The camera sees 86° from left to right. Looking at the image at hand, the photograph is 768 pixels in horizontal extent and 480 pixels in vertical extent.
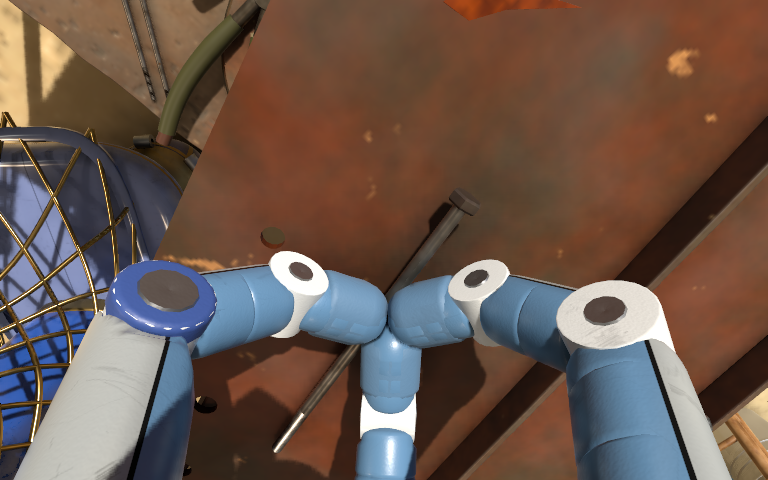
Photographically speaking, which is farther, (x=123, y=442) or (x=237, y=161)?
(x=237, y=161)

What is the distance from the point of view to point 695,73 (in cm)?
10.9

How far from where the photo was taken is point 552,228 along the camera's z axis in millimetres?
126

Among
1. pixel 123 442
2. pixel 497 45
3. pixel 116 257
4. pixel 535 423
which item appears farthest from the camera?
pixel 116 257

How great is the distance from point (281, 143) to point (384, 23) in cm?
3.9

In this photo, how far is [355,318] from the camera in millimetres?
108

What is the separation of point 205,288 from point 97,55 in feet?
1.06

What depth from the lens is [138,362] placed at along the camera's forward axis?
6.1 centimetres

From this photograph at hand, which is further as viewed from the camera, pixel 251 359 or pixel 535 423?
pixel 535 423

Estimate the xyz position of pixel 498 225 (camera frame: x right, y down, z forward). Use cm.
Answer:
(3.4, -0.4, 12.4)

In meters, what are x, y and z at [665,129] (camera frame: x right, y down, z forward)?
(0.079, -0.031, 0.115)

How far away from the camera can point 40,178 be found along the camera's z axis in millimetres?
749

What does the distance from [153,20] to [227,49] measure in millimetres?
57

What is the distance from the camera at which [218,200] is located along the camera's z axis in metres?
0.11

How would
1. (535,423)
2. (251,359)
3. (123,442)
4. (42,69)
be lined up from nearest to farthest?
(123,442) → (251,359) → (535,423) → (42,69)

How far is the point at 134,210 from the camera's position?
78.2 cm

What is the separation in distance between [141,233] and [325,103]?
0.83m

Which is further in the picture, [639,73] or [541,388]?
[541,388]

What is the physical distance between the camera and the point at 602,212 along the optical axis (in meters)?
0.12

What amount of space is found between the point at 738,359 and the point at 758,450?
4.523 feet

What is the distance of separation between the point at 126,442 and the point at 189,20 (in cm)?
33.0

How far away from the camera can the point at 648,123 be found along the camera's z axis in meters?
0.11

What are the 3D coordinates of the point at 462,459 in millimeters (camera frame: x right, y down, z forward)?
(30, 84, 157)
